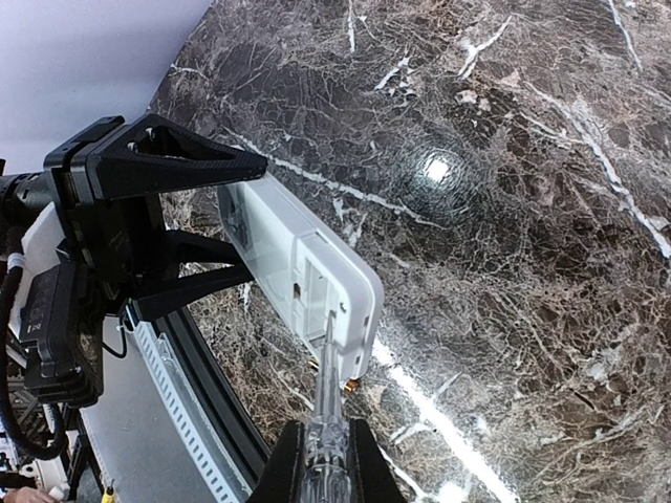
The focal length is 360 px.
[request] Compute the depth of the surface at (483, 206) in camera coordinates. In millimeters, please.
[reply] ~217mm
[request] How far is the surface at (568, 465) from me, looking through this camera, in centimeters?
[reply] ~16.0cm
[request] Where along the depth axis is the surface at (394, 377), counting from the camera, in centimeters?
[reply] ~23.8cm
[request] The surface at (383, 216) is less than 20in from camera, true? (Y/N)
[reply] Y
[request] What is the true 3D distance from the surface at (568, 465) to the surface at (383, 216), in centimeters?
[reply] ~21.6cm
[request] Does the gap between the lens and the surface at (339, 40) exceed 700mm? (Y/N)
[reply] N
